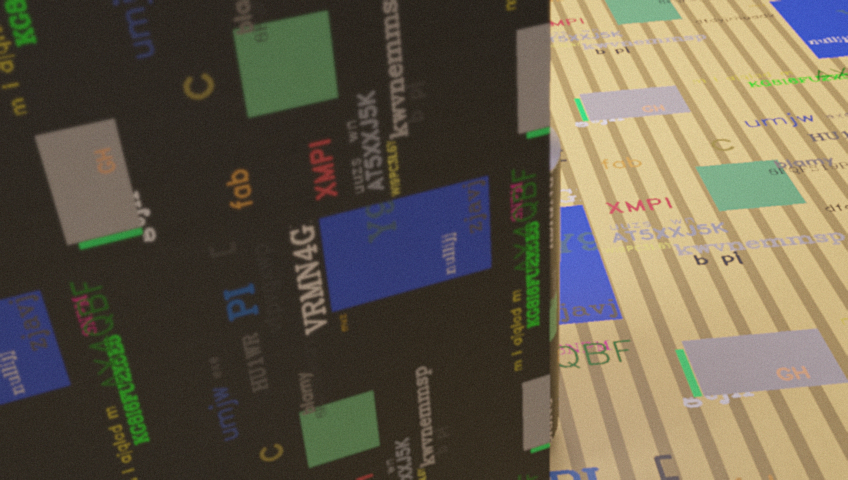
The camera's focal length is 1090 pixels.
> Which one is closer up, the point at (622, 37) or the point at (222, 477)? Reply in plain English.
The point at (222, 477), I think.
> How far does the camera sit from the point at (461, 237)? Reply in plain English.
Somewhere near 24.5 centimetres.
> Who's closer to the camera, the point at (68, 293) or the point at (595, 18)? Reply in plain English.
The point at (68, 293) is in front.
> Please give distance of the point at (461, 237) from the point at (312, 171). Reply in plain English.
Roughly 4.1 centimetres.
> Distance of the point at (312, 171) from the lens? Reply in plain English.
The camera is 22.3 centimetres from the point at (312, 171).
